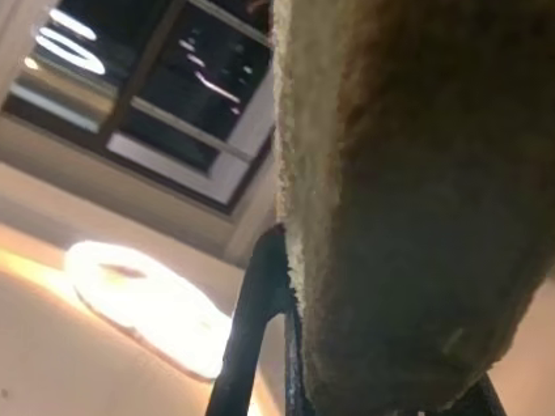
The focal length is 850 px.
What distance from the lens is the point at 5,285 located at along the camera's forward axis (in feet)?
13.600

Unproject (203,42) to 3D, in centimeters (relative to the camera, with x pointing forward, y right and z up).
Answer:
(487.6, -42.4, 92.8)

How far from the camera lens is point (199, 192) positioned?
5290 millimetres

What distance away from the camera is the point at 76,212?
4.814 m

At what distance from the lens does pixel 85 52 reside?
15.506ft

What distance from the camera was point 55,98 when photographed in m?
4.801

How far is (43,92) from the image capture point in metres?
4.772

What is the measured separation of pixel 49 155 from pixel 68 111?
0.921 ft

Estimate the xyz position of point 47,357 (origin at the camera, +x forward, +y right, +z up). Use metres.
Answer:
(3.786, -1.053, -0.685)

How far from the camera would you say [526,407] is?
11.557 ft

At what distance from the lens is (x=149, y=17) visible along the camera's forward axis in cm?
472.1

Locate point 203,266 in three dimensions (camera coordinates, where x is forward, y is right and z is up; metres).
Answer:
(5.090, -0.452, -0.356)

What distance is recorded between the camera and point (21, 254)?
4.296m
